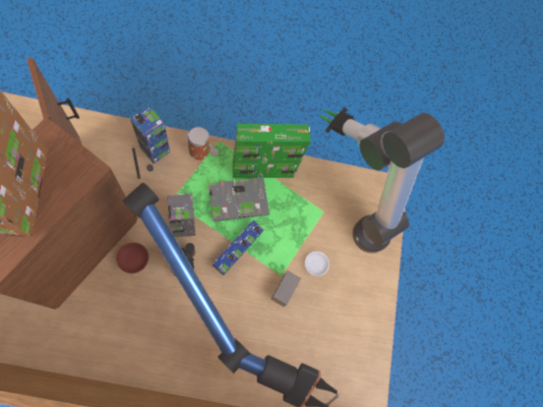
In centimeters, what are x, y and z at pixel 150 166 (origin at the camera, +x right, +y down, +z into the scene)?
(-38.8, -11.9, 155.0)

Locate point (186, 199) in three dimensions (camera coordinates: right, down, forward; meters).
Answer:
(-0.235, -0.012, 1.329)

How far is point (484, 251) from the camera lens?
231.5cm

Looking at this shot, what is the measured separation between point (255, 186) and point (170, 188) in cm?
27.2

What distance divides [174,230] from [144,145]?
28.7 cm

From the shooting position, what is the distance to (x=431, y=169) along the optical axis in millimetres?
2409

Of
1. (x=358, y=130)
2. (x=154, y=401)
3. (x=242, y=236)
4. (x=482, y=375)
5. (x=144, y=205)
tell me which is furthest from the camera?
(x=482, y=375)

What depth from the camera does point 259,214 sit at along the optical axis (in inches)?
60.55

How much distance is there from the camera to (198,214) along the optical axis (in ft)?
5.033

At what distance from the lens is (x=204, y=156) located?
157.0cm

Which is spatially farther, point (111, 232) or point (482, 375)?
point (482, 375)

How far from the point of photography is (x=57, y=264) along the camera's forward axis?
1.183m

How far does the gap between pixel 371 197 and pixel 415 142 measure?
57.5cm

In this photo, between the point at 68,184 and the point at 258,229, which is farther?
the point at 258,229

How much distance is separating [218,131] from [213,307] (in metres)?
1.385

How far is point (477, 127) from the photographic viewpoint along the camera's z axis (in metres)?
2.515

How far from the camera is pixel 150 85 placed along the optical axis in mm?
2358
